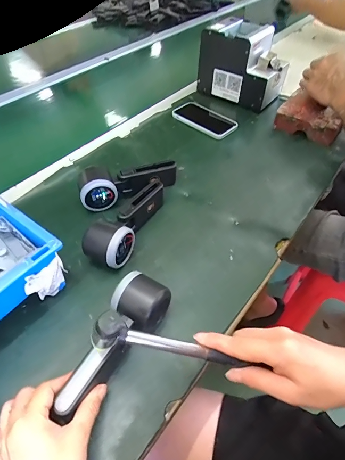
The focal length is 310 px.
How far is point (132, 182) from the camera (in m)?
0.491
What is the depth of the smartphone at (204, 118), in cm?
69.0
